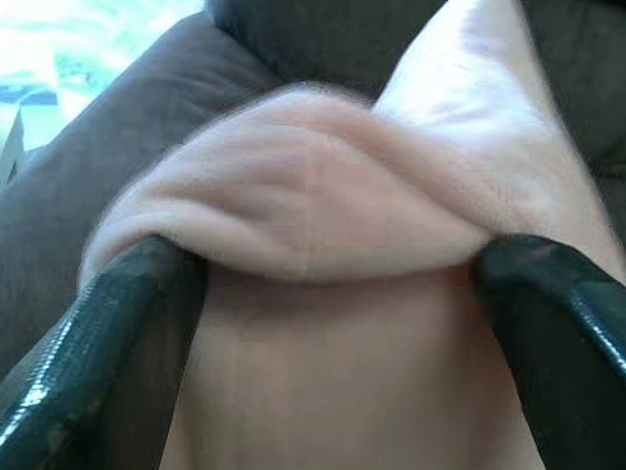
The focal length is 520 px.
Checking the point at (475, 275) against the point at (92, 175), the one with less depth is the point at (475, 275).
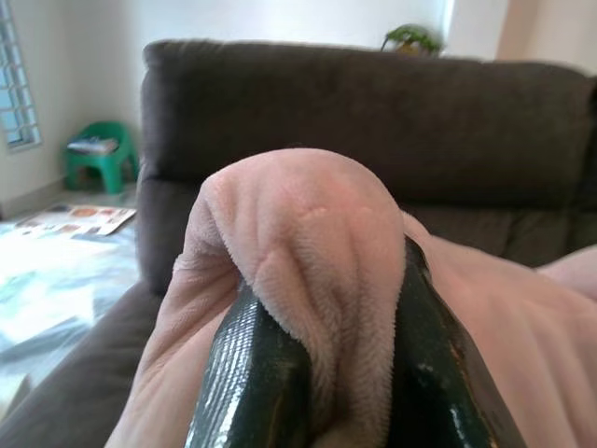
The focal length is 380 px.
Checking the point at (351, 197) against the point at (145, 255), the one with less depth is the point at (351, 197).
